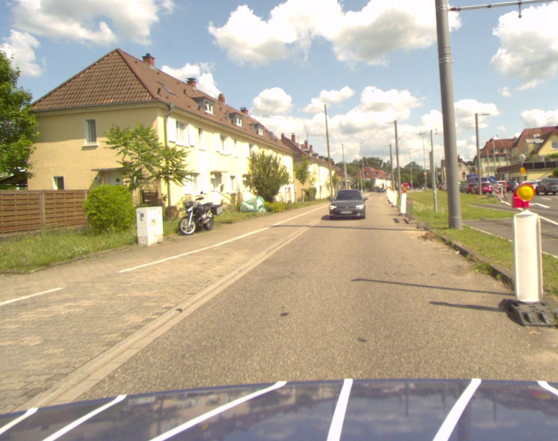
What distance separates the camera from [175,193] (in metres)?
22.2

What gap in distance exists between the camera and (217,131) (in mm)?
27192

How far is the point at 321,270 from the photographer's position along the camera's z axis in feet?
25.3

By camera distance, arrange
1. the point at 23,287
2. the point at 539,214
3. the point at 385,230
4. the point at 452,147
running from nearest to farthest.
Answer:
1. the point at 23,287
2. the point at 452,147
3. the point at 385,230
4. the point at 539,214

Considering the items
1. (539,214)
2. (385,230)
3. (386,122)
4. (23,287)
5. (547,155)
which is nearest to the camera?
(23,287)

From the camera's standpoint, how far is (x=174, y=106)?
21895 mm

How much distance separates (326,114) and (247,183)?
70.3ft

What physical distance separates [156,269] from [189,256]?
4.70 ft

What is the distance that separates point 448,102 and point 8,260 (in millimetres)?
12728

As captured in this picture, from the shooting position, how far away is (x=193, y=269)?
8834mm

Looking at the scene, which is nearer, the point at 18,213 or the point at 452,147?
the point at 452,147

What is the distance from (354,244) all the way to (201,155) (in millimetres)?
16648

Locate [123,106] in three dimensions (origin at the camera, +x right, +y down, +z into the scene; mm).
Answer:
(-8229, -6371, 22394)

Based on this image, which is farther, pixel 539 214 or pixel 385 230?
pixel 539 214

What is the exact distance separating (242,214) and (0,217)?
1274cm

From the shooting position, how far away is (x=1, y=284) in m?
8.50

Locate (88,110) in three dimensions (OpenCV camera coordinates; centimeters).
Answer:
(-961, -583, 2159)

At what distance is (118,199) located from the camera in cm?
1427

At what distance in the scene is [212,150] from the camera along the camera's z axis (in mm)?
26413

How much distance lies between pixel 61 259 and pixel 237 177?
67.9 ft

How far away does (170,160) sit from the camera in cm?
1845

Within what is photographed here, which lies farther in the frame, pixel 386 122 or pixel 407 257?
pixel 386 122

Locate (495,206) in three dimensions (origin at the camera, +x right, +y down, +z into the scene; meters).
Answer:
(14.32, -0.89, 22.79)
